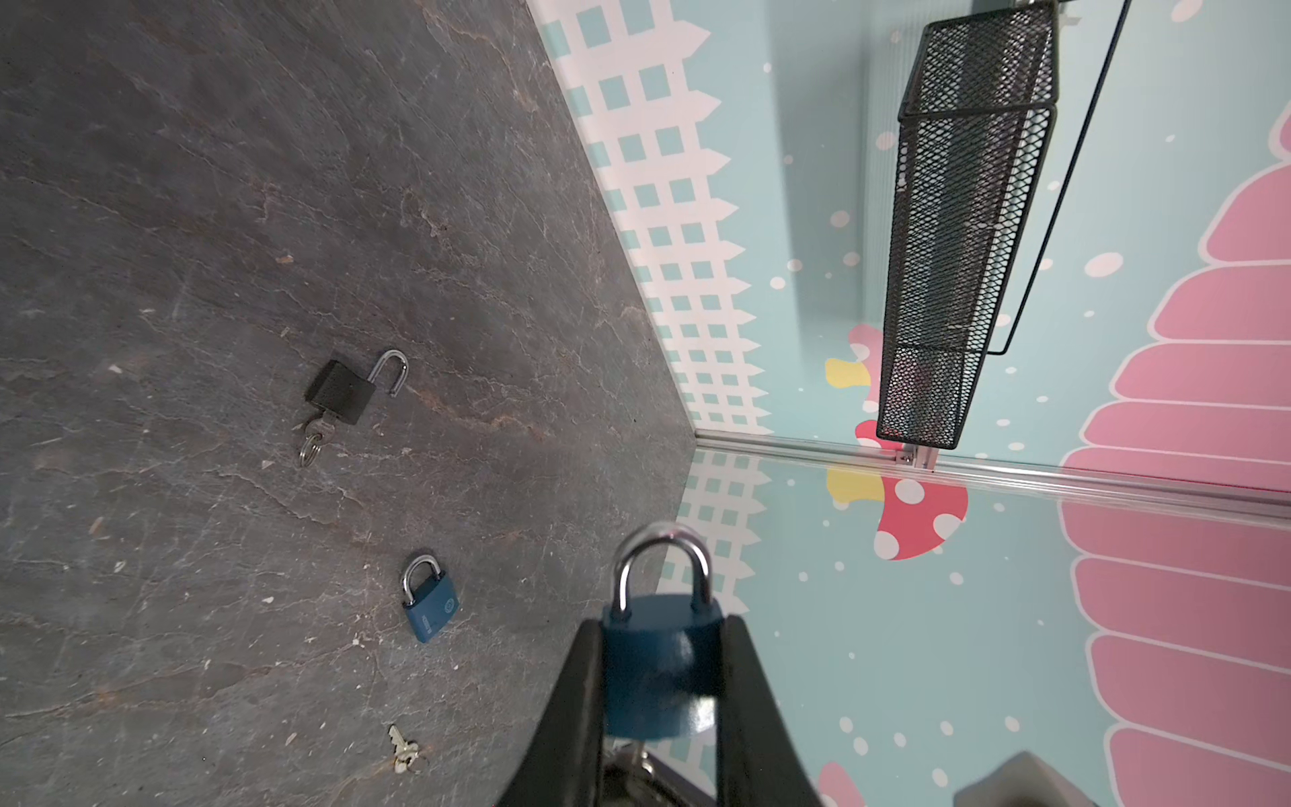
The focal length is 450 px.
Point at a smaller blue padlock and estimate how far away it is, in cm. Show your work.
Position in the image: (427, 603)
Edges: (412, 560), (442, 627)
Span in the image = √((442 - 412)² + (627 - 560)²) = 73 px
Actual span ≈ 5.7 cm
Distance from the camera = focal length × actual span / span in the image = 450 × 5.7 / 73 = 35.1 cm
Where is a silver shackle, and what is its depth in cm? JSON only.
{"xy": [656, 533], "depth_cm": 8.9}
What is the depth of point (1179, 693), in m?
0.575
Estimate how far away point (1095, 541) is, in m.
0.697
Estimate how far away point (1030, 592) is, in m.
0.685
